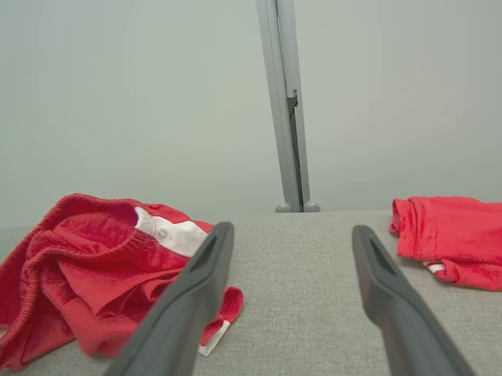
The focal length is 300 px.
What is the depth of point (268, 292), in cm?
28.2
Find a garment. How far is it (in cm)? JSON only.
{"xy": [77, 285], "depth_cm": 22.3}
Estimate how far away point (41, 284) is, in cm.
23.4
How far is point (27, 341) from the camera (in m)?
0.23
